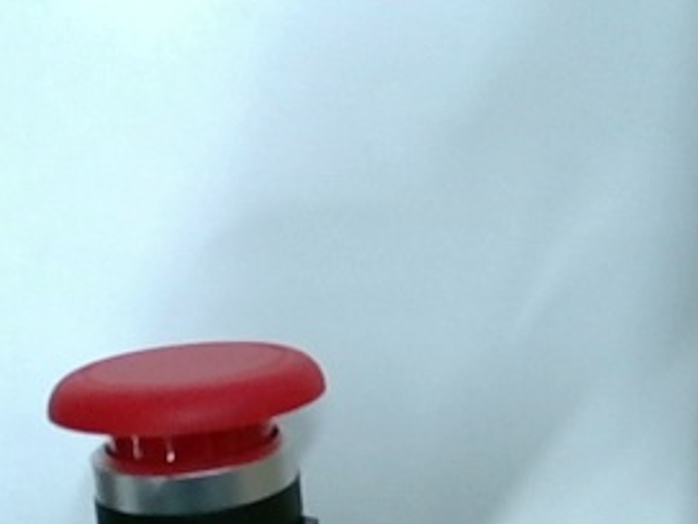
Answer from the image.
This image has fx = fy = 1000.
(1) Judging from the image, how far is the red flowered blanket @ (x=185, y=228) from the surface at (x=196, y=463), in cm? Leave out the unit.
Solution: Not in this picture
(2) Estimate the distance from the camera to the surface at (x=188, y=481). Answer in cm. Leave out the unit.
Solution: 12.9
(3) Between the button @ (x=183, y=391) and the surface at (x=604, y=430), what's closest to the camera?
Solution: button @ (x=183, y=391)
